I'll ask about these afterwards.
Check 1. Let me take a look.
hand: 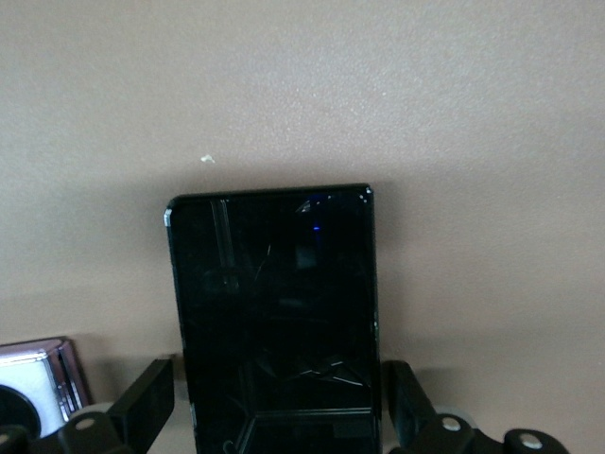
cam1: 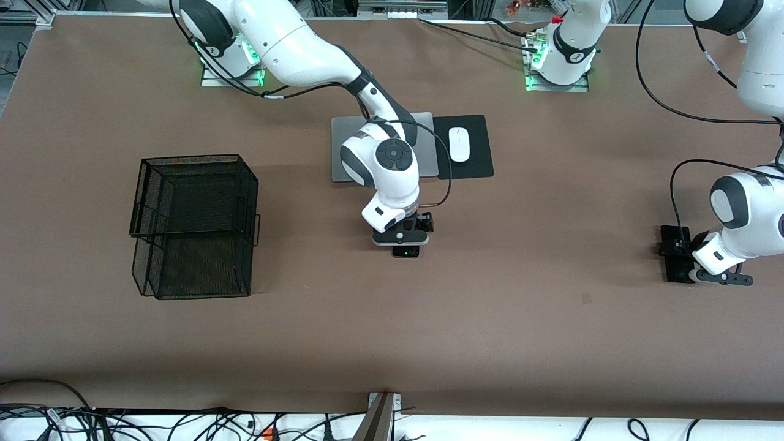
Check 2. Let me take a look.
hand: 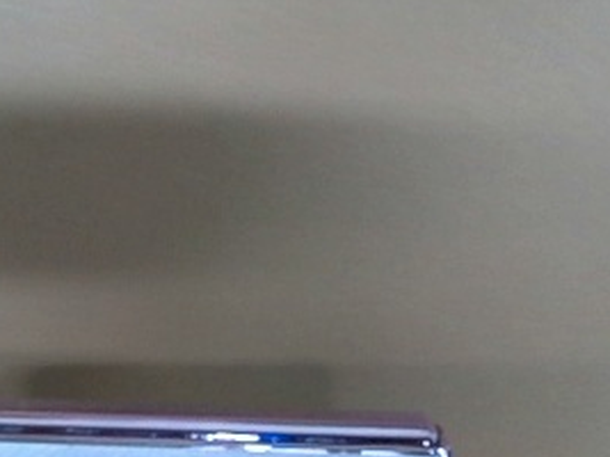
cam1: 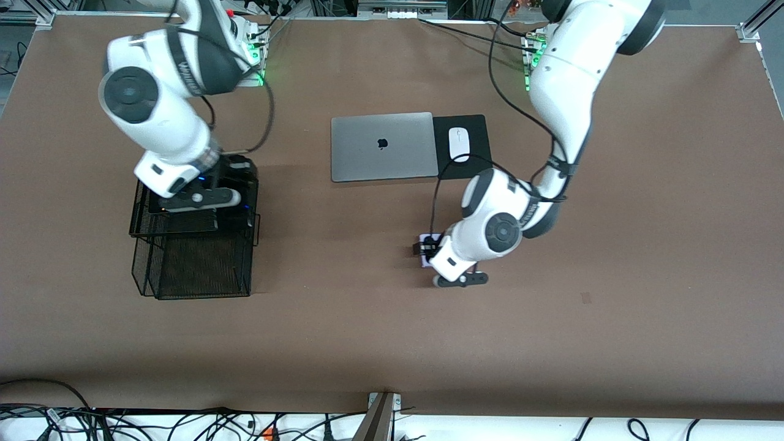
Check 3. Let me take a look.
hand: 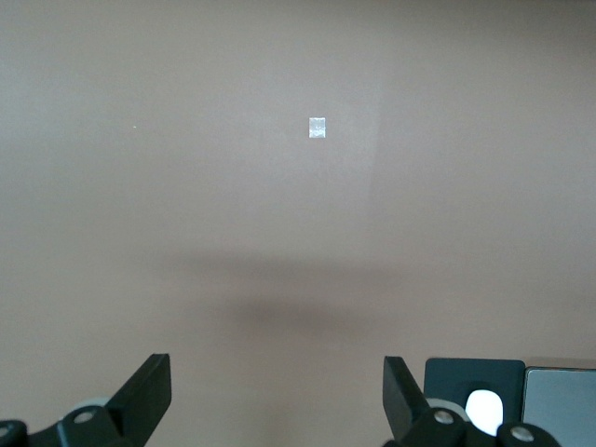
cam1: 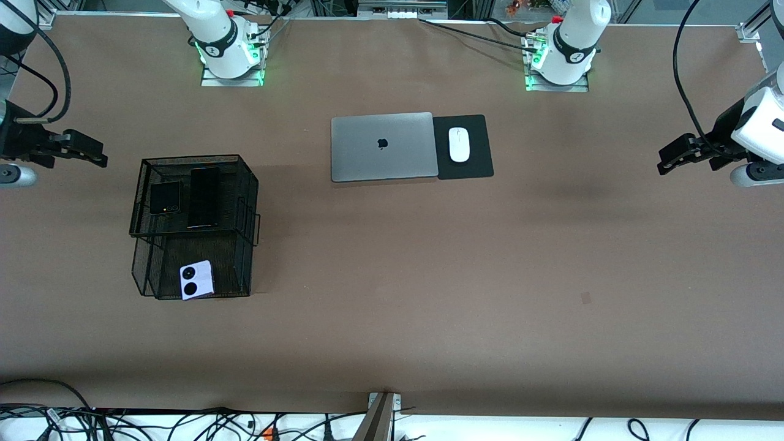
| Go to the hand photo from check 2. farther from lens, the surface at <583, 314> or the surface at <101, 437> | The surface at <583, 314>. |
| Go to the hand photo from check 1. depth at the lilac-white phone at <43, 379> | 134 mm. |
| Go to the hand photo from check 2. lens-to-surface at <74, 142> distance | 162 mm. |
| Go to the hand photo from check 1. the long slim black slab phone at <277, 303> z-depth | 125 mm. |
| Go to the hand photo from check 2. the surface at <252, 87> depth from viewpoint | 170 mm. |
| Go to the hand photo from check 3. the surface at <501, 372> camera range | 582 mm. |
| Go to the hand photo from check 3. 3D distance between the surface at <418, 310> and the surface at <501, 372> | 172 mm. |
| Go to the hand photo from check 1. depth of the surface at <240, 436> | 133 mm. |
